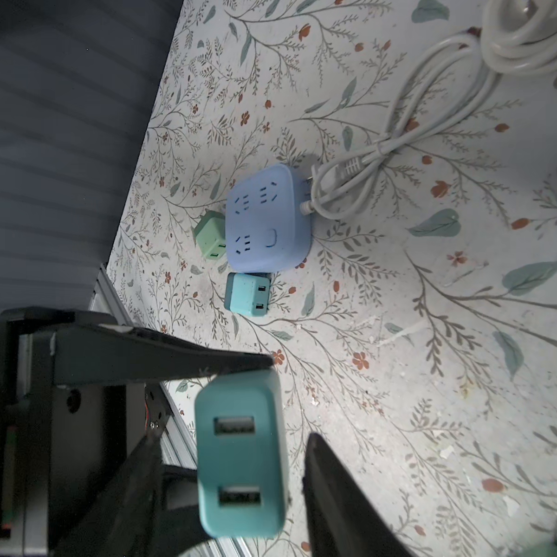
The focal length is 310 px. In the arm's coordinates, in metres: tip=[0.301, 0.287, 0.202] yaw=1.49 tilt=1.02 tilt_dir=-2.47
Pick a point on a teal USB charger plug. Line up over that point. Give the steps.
Teal USB charger plug: pixel (242, 453)
Spot straight below the gripper: (228, 449)
Offset right in the image: about 0.004 m
Offset up in the image: about -0.001 m
Image right, in the arm's axes = (cos(yaw), sin(yaw)) = (cos(1.49), sin(1.49)) = (0.081, 0.997)
Image up, in the arm's axes = (-sin(yaw), cos(yaw)) = (-0.997, 0.081)
Move = offset right * image right + offset up * image up = 0.004 * (0.081, 0.997) + (-0.001) * (-0.997, 0.081) = (0.001, 0.004) m
Target = tip + move = (0.301, 0.287) + (0.001, 0.004) = (0.302, 0.291) m
Distance to move = sqrt(0.001^2 + 0.004^2) = 0.004 m
Lined up to begin with (within 0.02 m)? 0.004 < 0.02, so yes
